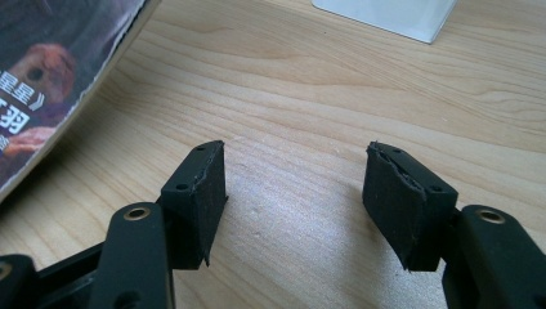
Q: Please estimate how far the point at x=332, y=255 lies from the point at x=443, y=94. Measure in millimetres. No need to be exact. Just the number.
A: 103
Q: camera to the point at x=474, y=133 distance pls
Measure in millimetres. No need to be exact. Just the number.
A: 127
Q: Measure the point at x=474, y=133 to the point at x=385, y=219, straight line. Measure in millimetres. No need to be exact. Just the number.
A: 80
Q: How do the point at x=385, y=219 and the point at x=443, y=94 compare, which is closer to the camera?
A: point at x=385, y=219
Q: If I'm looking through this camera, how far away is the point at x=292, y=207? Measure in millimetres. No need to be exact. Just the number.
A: 105
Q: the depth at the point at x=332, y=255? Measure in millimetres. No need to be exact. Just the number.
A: 95
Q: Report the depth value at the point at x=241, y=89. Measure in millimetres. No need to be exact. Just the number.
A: 142
